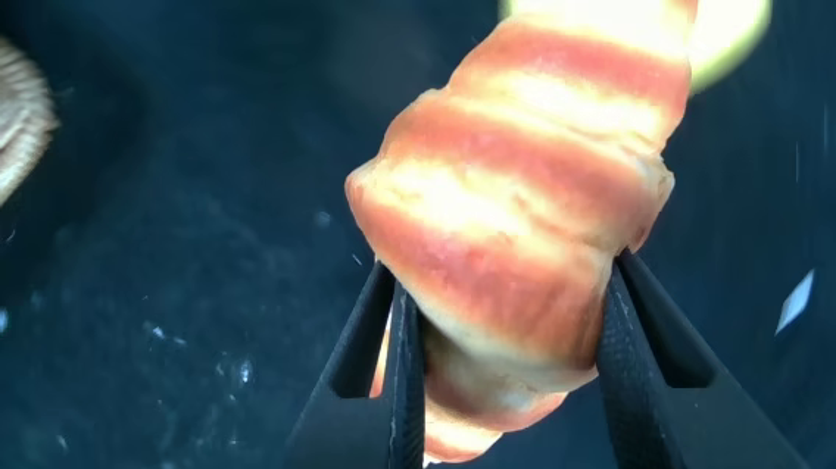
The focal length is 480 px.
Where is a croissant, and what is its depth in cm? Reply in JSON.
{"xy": [524, 234], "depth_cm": 9.0}
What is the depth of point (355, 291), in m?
0.187
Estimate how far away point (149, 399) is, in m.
0.183
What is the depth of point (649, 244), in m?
0.198
